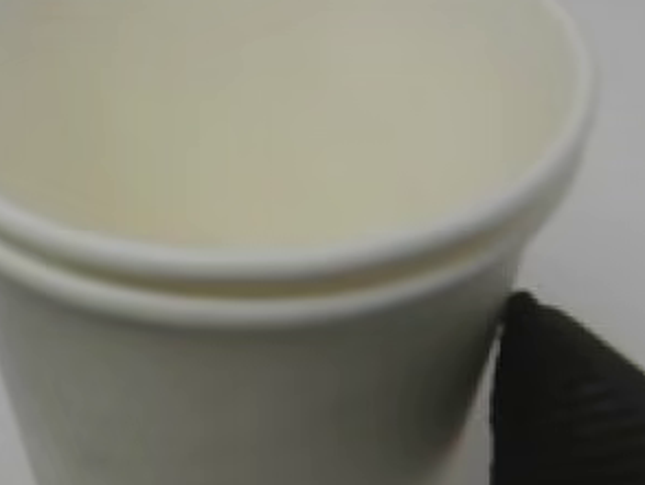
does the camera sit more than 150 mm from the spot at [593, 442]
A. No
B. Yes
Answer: A.
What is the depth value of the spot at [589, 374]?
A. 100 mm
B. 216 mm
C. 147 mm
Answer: A.
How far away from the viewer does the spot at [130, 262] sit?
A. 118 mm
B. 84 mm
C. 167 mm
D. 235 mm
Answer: B.
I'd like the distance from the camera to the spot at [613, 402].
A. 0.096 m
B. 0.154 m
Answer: A.
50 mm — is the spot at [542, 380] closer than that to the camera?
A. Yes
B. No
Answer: B.
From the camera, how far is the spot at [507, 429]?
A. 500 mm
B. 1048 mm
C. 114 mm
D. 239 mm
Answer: C.
